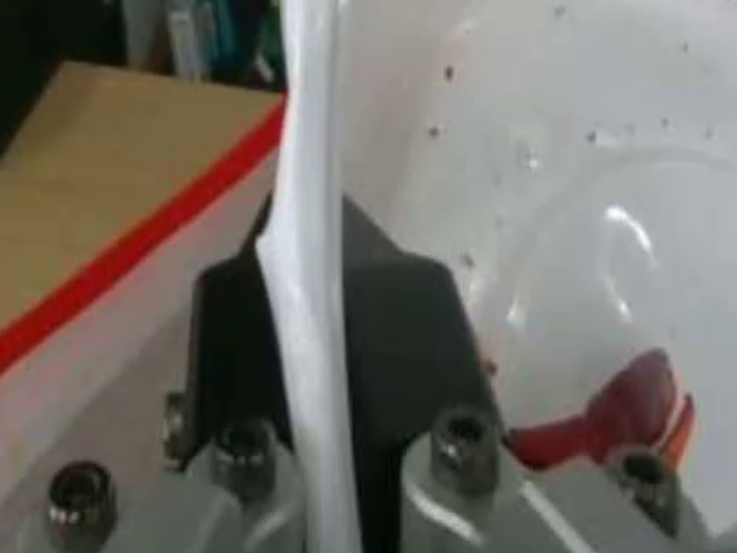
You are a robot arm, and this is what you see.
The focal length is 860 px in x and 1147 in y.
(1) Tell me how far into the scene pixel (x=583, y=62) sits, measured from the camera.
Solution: approximately 20.4 cm
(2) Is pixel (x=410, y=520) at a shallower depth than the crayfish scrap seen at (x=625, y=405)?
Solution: yes
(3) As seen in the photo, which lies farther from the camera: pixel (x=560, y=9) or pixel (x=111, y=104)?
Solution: pixel (x=111, y=104)
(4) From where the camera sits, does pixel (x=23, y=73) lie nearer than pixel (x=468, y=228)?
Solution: no
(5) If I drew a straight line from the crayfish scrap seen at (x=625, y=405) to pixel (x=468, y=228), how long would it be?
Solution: approximately 4.3 cm
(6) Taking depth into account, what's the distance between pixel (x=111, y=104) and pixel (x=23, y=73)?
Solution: approximately 7.3 cm
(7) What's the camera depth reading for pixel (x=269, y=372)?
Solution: approximately 11.2 cm
